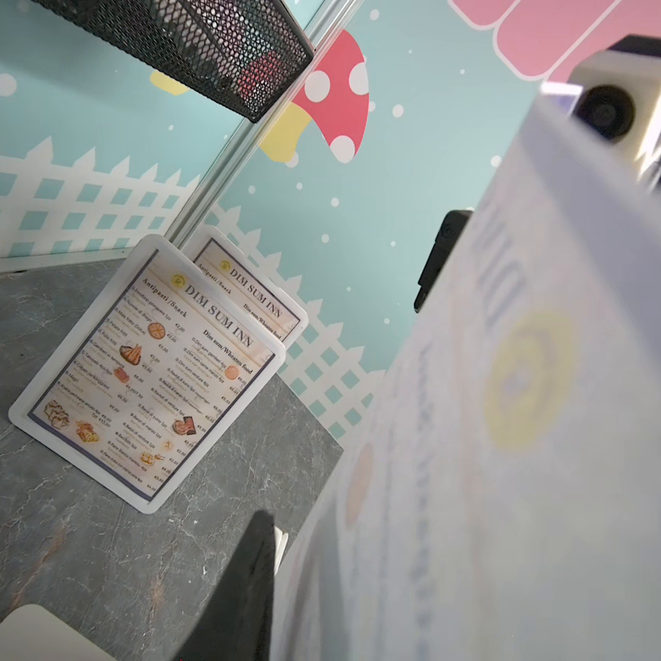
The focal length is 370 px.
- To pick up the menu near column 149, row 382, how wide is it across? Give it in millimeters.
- Best guess: 208 mm.
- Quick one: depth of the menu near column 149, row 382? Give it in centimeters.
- Estimated at 35.9 cm.
